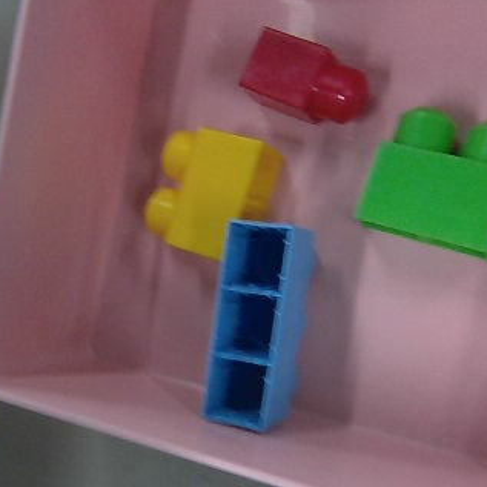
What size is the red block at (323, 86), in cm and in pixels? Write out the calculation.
Real span ≈ 6.2 cm
Endpoints: (250, 59), (366, 102)
Apparent span = √((366 - 250)² + (102 - 59)²) = 124 px
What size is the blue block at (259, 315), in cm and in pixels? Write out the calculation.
Real span ≈ 9.7 cm
Endpoints: (243, 427), (273, 225)
Apparent span = √((273 - 243)² + (427 - 225)²) = 204 px
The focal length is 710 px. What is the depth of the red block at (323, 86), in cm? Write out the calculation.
Distance = focal length · real span / apparent span = 710 · 6.2 / 124 = 35.5 cm
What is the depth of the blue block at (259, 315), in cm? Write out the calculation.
Distance = focal length · real span / apparent span = 710 · 9.7 / 204 = 33.8 cm
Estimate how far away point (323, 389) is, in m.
0.38
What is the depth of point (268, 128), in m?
0.39
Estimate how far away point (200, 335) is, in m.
0.40
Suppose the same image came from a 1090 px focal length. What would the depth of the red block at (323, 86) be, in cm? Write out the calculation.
Distance = focal length · real span / apparent span = 1090 · 6.2 / 124 = 54.5 cm
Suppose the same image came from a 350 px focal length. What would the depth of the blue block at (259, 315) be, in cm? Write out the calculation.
Distance = focal length · real span / apparent span = 350 · 9.7 / 204 = 16.6 cm
